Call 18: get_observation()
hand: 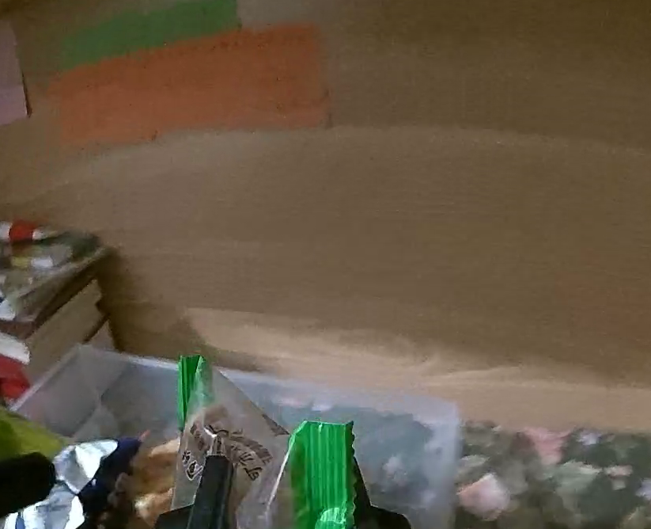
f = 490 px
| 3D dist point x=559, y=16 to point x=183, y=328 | 34.3 cm |
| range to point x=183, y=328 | 37.7 cm |
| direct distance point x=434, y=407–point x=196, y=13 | 26.8 cm |
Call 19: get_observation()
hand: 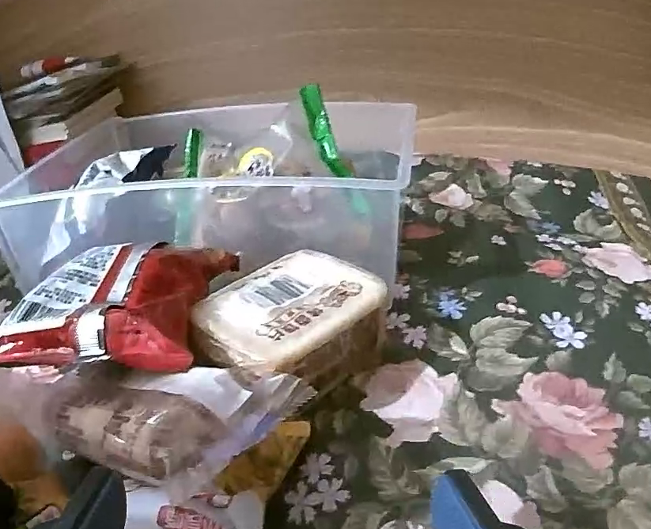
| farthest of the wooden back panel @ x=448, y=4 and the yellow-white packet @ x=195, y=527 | the wooden back panel |
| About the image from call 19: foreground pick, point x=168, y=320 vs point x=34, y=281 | point x=168, y=320 |
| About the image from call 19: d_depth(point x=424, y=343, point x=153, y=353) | 7.4 cm |
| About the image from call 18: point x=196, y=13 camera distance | 26.6 cm |
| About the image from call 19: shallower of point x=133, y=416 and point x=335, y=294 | point x=133, y=416 |
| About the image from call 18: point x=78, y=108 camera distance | 31.3 cm |
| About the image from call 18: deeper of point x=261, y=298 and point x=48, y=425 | point x=261, y=298 |
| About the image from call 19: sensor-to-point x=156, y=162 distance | 31.7 cm |
